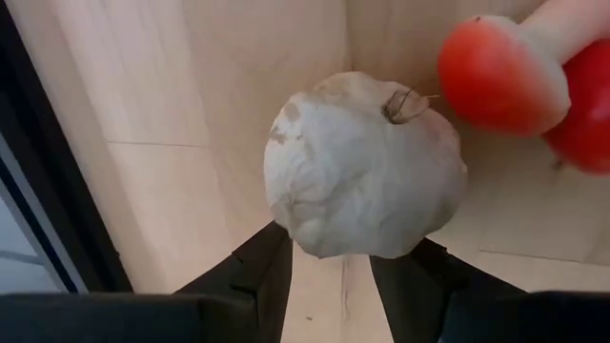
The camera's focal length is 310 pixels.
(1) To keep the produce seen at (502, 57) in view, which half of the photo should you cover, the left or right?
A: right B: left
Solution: B
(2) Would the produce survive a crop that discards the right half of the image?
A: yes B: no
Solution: B
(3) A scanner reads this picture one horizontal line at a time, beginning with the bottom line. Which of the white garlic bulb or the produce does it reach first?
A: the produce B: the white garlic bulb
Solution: B
